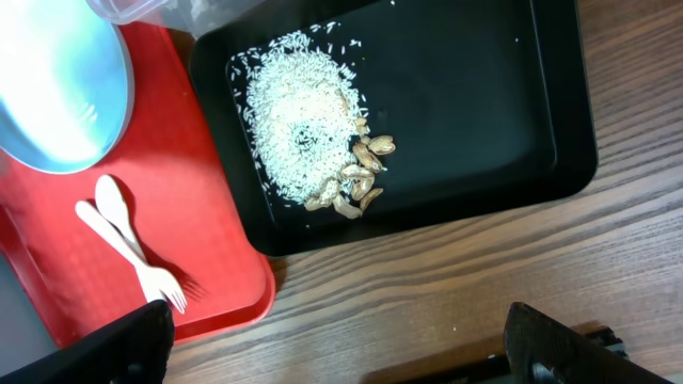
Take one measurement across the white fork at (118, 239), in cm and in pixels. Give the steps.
Actual size ≈ 15.4 cm
Edges: (78, 202), (186, 302)
Size in pixels = √((186 - 78)² + (302 - 202)²) = 147 px
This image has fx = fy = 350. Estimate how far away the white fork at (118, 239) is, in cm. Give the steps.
Distance from the camera = focal length × actual size / size in pixels = 350 × 15.4 / 147 = 36.7 cm
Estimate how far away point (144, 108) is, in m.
0.325
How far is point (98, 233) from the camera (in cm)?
36.0
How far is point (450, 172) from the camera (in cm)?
28.8
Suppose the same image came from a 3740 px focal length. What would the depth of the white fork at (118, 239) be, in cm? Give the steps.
Distance from the camera = focal length × actual size / size in pixels = 3740 × 15.4 / 147 = 391.8 cm
